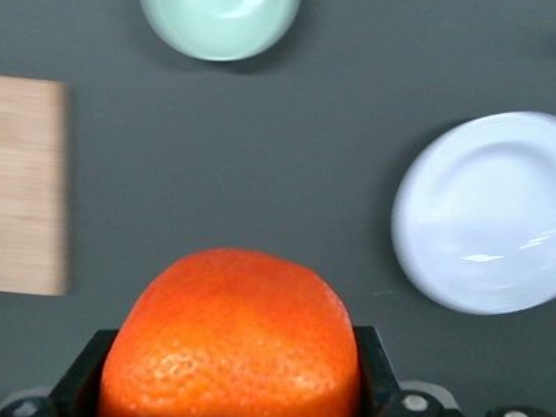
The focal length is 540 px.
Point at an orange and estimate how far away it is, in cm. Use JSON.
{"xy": [229, 397], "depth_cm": 11.1}
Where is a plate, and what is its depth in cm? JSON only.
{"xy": [507, 207], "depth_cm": 57.5}
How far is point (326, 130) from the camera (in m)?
0.56
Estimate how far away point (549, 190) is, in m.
0.57
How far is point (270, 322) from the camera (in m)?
0.12
